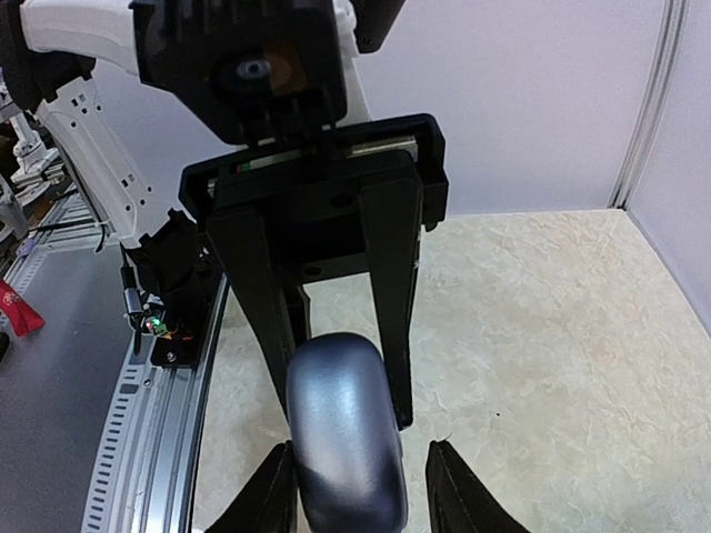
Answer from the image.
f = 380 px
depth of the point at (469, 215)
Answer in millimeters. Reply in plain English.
Measured from the camera, the point at (469, 215) is 608 mm away.
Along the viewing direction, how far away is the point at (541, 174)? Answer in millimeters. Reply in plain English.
The z-distance from the camera to the point at (541, 174) is 609 mm.
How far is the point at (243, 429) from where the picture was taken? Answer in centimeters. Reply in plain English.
The range from the camera to the point at (243, 429) is 37.4 cm.
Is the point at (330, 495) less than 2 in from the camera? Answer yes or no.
No
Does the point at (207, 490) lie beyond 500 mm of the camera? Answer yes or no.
No
